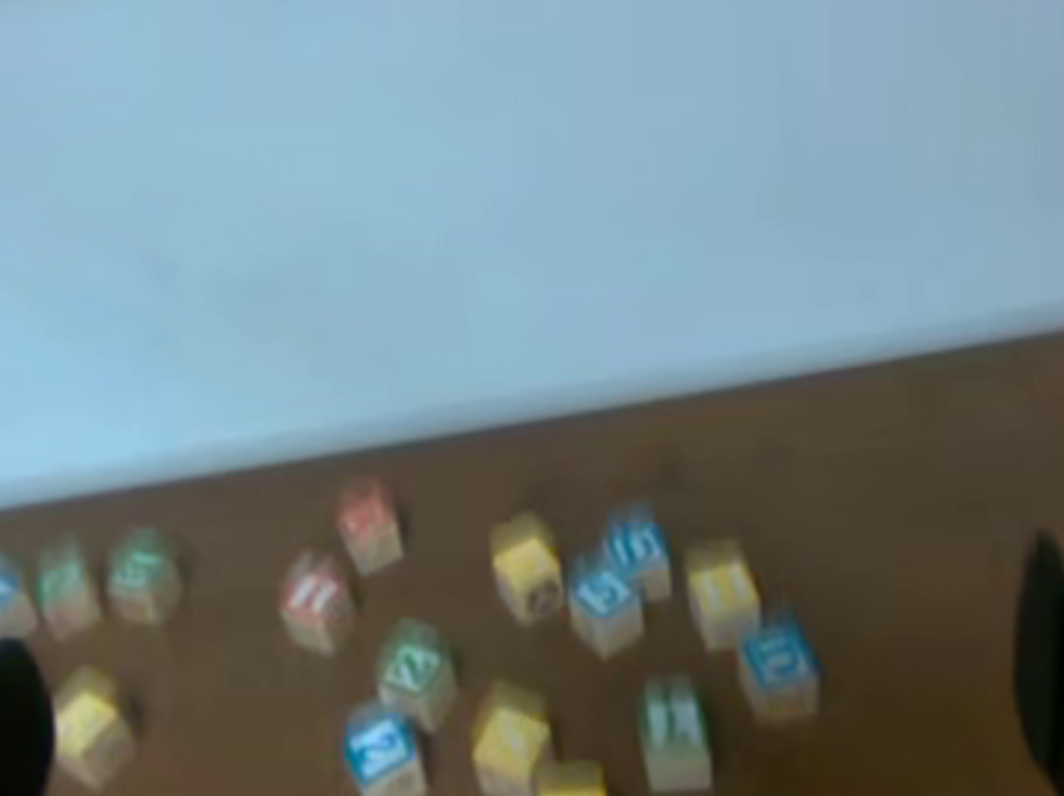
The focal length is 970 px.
Can I get the width of the blue-edged cube at (780, 669)? -> 38 mm
How far back from the lens is the blue-edged cube at (780, 669)? -> 476 mm
What's the camera's distance to the yellow cube at (527, 568)? -> 550 mm
